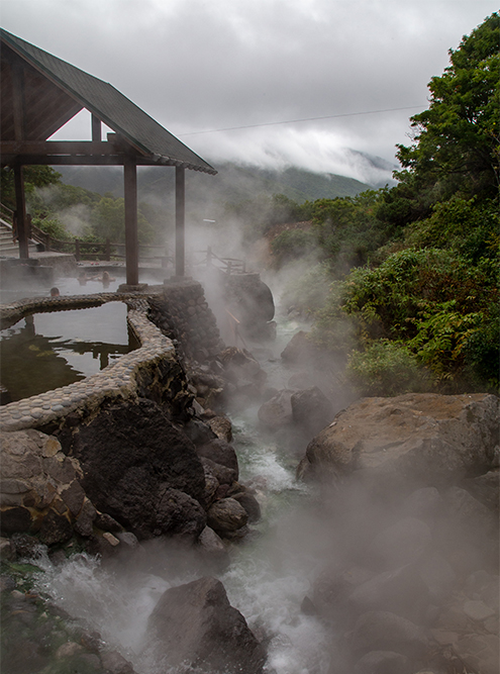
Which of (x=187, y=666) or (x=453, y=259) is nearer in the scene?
(x=187, y=666)

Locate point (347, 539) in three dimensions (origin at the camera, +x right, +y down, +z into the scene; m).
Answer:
(1.65, 3.40, 7.41)

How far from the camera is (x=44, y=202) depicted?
1672 inches

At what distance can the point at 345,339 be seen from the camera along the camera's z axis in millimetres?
13047

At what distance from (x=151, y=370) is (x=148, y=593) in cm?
354

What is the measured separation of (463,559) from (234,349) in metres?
10.1

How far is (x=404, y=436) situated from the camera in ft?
26.7

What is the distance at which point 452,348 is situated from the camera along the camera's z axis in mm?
10336

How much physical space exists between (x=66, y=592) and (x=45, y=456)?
1.49m

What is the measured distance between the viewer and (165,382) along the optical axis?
27.2ft

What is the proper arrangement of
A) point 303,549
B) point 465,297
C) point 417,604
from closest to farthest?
point 417,604
point 303,549
point 465,297

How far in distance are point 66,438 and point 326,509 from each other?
5.00m

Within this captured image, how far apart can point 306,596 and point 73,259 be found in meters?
17.6

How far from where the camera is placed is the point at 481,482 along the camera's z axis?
299 inches

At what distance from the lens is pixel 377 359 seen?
36.2ft

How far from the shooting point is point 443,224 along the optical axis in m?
17.2

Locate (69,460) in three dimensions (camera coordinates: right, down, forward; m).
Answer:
(-2.25, 1.54, 5.50)

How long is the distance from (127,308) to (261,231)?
3412cm

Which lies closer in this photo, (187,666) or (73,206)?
(187,666)

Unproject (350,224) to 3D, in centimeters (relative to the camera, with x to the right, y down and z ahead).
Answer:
(660, -740, 2909)

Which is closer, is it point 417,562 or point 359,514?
point 417,562

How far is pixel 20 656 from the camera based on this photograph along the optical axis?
3.71 meters

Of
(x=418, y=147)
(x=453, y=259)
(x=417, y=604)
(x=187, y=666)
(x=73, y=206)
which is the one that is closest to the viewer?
(x=187, y=666)
